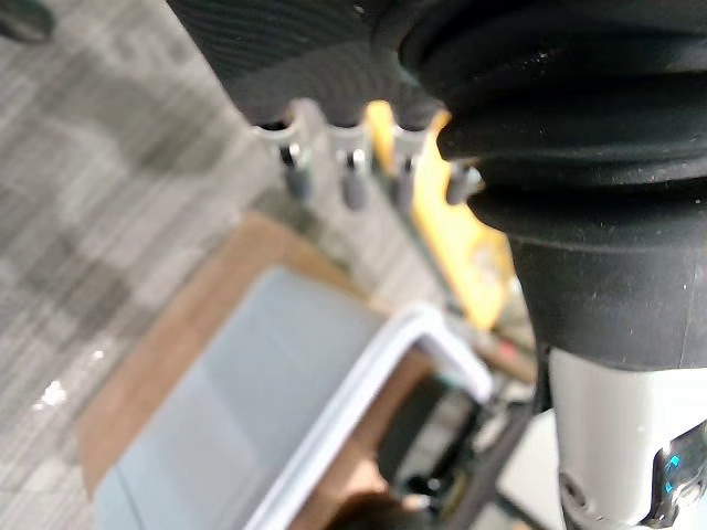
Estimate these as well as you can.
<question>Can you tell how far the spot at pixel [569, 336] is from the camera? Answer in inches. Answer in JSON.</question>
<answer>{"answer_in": 3.1}</answer>
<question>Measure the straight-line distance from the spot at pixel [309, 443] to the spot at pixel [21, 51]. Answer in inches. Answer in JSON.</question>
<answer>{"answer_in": 22.5}</answer>
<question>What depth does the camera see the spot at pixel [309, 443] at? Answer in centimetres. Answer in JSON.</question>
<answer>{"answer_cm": 33.4}</answer>
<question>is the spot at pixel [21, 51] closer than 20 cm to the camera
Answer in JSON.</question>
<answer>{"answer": false}</answer>
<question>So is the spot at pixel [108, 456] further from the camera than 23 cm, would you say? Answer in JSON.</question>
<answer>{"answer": true}</answer>
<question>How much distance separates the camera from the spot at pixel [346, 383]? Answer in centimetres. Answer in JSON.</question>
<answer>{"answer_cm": 34.8}</answer>
